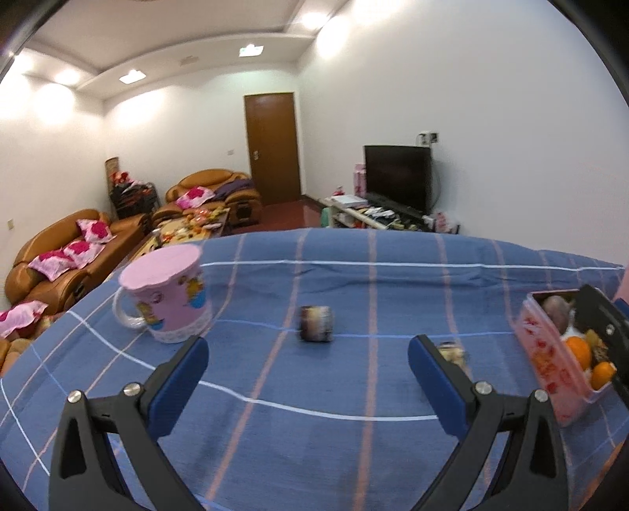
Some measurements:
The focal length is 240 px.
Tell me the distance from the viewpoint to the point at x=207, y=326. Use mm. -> 256 mm
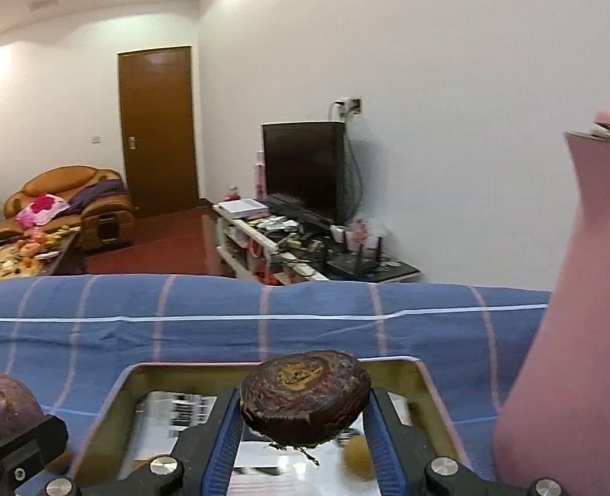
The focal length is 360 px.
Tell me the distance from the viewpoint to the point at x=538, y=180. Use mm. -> 850 mm
